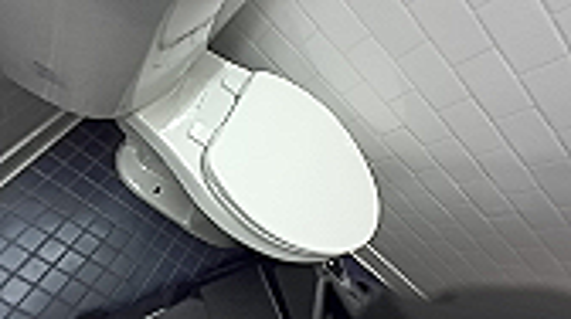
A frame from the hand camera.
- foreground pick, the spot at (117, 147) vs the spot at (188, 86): The spot at (188, 86).
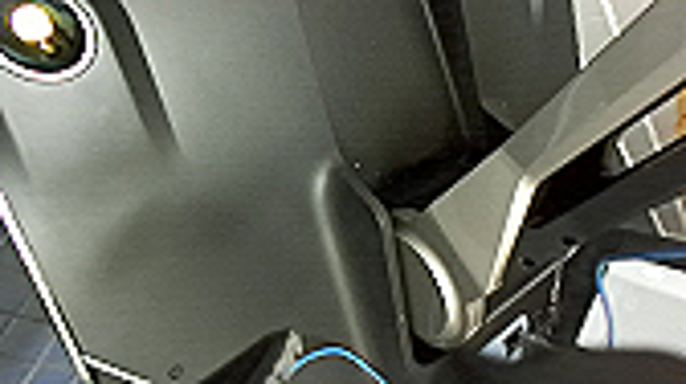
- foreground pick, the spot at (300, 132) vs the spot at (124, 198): The spot at (124, 198).
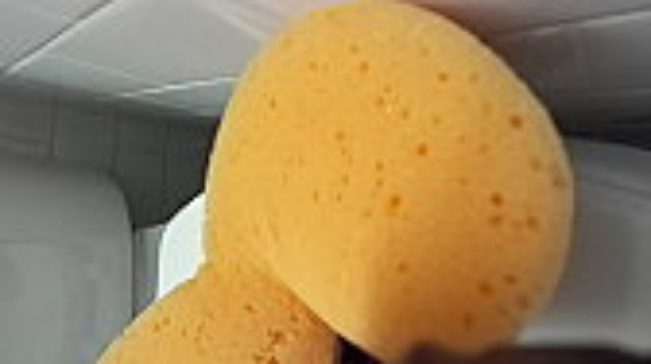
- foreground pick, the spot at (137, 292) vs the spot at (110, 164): The spot at (137, 292).
